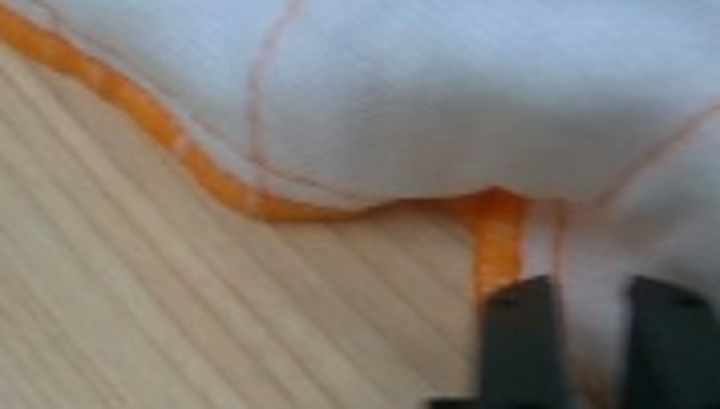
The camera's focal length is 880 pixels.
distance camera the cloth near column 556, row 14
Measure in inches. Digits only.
4
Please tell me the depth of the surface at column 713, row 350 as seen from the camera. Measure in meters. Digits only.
0.08
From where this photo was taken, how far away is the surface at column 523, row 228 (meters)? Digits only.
0.11
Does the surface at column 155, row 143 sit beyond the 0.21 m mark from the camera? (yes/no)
No.
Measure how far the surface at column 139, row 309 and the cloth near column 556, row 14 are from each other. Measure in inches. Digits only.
3
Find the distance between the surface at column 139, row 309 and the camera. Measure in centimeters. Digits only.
13
